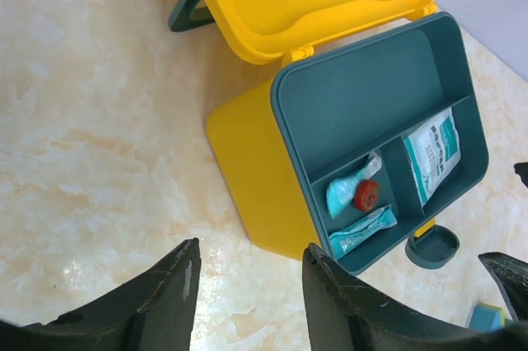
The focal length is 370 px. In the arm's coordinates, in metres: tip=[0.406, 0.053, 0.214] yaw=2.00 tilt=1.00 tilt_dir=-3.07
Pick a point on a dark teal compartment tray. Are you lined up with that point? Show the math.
Dark teal compartment tray: pixel (356, 95)
Spot straight below the gripper: (140, 233)
Offset right in the image ~ 0.146 m
Offset up in the image ~ 0.114 m
Image right, in the arm's axes = (cos(yaw), sin(yaw)) = (cos(2.00), sin(2.00)) = (-0.416, 0.909)
Image up, in the arm's axes = (-sin(yaw), cos(yaw)) = (-0.909, -0.416)
Move = offset right * image right + offset up * image up = 0.146 * (-0.416, 0.909) + 0.114 * (-0.909, -0.416) = (-0.164, 0.085) m
New position = tip + move = (0.406, 0.053) + (-0.164, 0.085) = (0.242, 0.138) m
Distance to move = sqrt((-0.164)**2 + 0.085**2) = 0.185 m
Lined up (within 0.02 m)? 0.185 >= 0.02, so no
